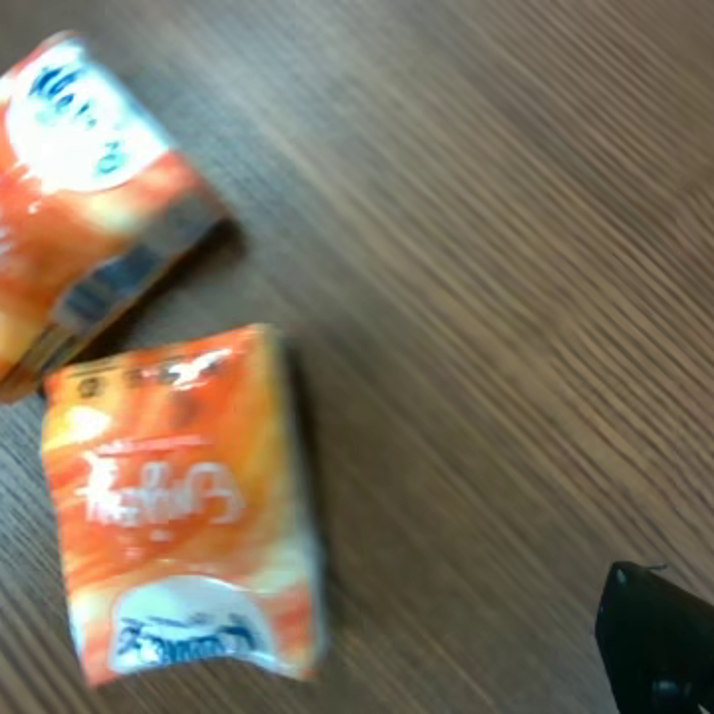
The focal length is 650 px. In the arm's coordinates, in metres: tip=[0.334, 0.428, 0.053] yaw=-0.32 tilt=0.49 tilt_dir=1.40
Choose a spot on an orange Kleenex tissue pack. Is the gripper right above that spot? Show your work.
Orange Kleenex tissue pack: pixel (169, 449)
Going straight down, the gripper lands at: (303, 536)
Offset right in the picture ≈ -0.025 m
Offset up in the picture ≈ 0.019 m
Picture right, in the arm's axes = (cos(yaw), sin(yaw)) = (cos(-0.32), sin(-0.32)) = (0.949, -0.315)
Picture up, in the arm's axes = (-sin(yaw), cos(yaw)) = (0.315, 0.949)
Move = offset right × picture right + offset up × picture up = -0.025 × (0.949, -0.315) + 0.019 × (0.315, 0.949) = (-0.018, 0.026) m
Goal = tip + move = (0.334, 0.428) + (-0.018, 0.026) = (0.316, 0.454) m
Distance to move = √((-0.018)² + 0.026²) = 0.032 m
Lined up (within 0.02 m)? 0.032 ≥ 0.02, so no
